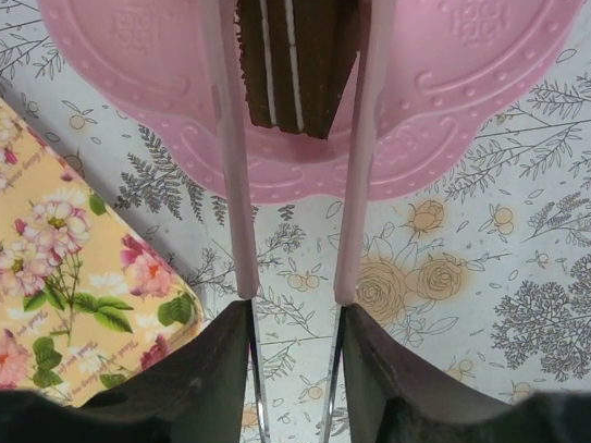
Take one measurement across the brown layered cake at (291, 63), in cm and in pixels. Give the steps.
True size ~ 2.9 cm
Edges: (242, 63), (353, 63)
Size in pixels = 353 - 242 = 111 px
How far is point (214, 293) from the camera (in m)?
0.29
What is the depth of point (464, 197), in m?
0.28
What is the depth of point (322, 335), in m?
0.30
